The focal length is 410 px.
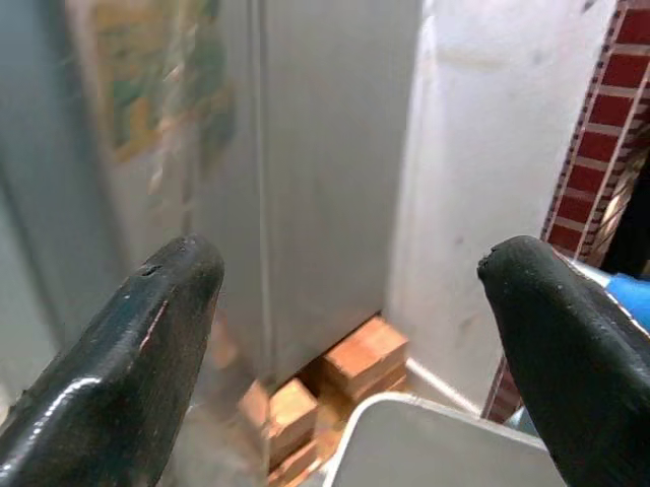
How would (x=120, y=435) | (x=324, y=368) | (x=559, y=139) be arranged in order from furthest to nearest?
(x=324, y=368) → (x=559, y=139) → (x=120, y=435)

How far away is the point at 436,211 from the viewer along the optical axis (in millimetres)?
881

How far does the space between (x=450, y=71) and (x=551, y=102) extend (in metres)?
0.199

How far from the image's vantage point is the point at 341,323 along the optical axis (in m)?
0.853

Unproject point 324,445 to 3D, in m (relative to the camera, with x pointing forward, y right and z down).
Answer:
(0.823, -0.001, 0.419)

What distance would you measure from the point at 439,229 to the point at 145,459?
2.859ft

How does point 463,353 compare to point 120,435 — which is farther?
point 463,353

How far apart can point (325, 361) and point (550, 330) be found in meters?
0.840

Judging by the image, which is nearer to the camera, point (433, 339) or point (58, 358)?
point (58, 358)

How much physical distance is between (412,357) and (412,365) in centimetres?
6.0

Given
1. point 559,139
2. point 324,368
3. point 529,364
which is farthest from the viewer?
point 324,368

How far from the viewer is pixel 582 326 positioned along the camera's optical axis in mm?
67

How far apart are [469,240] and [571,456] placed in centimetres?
80.8

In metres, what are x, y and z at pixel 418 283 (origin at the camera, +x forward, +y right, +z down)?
(0.978, 0.225, 0.106)

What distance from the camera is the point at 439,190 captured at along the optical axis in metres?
0.861

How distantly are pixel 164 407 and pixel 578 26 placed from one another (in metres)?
0.717

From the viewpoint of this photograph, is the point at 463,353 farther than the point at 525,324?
Yes

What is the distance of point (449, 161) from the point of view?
82.0 centimetres

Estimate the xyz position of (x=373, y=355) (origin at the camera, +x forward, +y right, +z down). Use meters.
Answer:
(0.888, 0.105, 0.253)

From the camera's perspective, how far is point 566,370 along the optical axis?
7.0cm

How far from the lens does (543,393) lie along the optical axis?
0.077 m

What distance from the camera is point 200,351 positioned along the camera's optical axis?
0.088 metres

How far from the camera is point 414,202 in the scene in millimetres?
892
